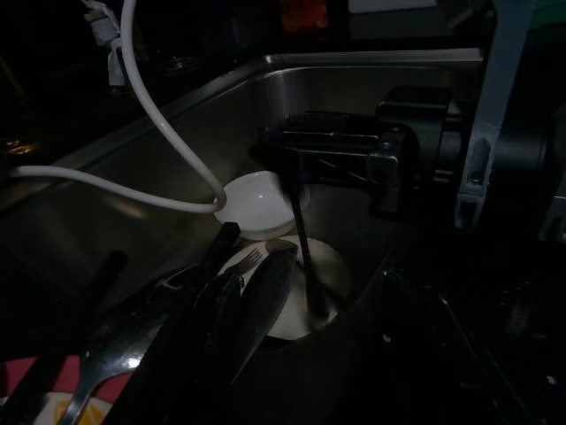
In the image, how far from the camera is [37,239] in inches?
13.26

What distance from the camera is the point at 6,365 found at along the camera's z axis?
13.5cm

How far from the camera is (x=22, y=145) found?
0.388 meters

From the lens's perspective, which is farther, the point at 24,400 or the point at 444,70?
the point at 444,70

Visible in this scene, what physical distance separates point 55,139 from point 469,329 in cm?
46.6

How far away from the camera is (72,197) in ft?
1.242

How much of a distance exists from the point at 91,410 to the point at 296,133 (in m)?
0.137

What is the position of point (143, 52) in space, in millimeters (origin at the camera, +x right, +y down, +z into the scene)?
(-177, -197, 444)

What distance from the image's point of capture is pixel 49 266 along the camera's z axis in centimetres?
33.3

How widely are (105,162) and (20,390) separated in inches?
13.40

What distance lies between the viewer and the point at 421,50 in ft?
1.678

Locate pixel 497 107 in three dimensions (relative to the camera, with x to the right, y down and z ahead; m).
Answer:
(0.073, -0.035, 0.120)

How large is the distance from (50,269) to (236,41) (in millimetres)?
459

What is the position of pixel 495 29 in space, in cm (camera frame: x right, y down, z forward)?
(6.8, -5.8, 11.3)

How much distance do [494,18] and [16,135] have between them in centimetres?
44.8

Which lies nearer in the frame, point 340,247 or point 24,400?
point 24,400

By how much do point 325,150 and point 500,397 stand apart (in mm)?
119

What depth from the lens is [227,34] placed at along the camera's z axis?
1.953 feet

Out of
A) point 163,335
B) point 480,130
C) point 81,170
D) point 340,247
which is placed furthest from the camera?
point 340,247

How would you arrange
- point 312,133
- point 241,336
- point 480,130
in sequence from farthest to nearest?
point 312,133 > point 480,130 > point 241,336

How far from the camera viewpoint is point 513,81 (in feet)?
0.382

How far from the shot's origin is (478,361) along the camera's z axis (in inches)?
2.74
